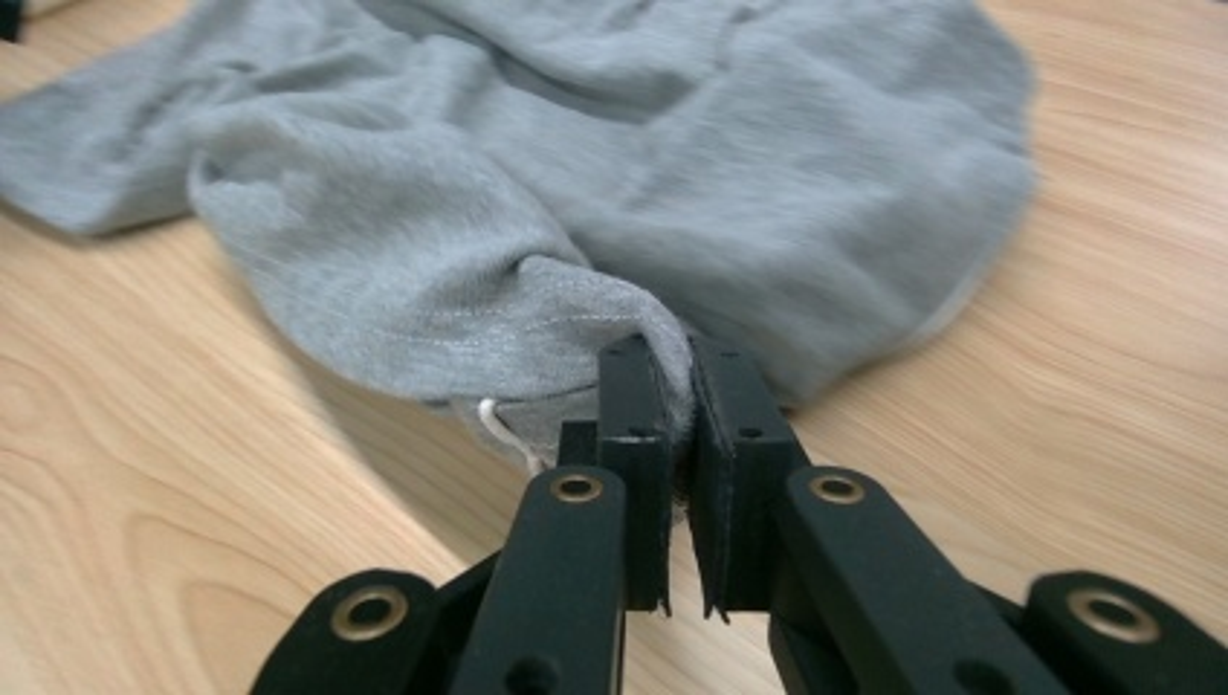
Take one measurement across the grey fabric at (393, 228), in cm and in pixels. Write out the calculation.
Physical size ≈ 33.2 cm
Endpoints: (59, 228), (1012, 228)
Size in pixels = 1012 − 59 = 953 px
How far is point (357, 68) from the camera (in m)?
0.28
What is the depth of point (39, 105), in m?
0.26
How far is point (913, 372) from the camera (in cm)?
19.1
